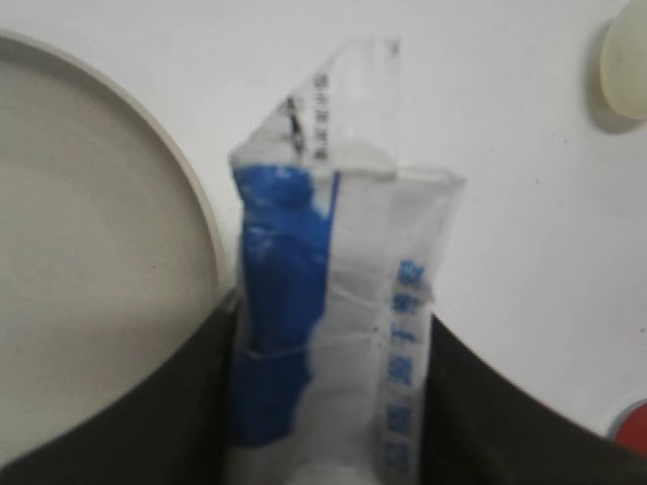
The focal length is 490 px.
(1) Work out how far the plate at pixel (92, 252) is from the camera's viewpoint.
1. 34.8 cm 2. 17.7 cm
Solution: 2
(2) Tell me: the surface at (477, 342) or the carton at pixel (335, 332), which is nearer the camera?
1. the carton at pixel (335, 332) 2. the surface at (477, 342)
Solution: 1
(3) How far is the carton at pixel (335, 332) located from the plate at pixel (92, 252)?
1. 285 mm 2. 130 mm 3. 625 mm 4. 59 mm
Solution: 2
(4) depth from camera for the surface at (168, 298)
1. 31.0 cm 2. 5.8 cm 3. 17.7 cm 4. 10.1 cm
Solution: 3
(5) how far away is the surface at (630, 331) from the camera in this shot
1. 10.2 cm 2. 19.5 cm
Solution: 2
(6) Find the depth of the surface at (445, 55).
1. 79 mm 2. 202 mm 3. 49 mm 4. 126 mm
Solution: 2
